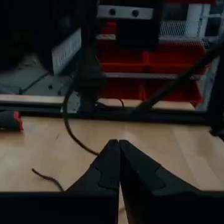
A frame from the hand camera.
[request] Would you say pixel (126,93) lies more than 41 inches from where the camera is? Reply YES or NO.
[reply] YES
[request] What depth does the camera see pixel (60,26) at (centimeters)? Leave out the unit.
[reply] 14.2
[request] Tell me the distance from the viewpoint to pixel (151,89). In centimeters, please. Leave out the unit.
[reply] 201.6
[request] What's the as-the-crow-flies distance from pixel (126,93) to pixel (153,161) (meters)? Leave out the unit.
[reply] 1.960
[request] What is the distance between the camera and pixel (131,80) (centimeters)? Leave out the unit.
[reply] 199.7
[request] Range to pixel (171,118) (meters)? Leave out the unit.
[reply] 0.613
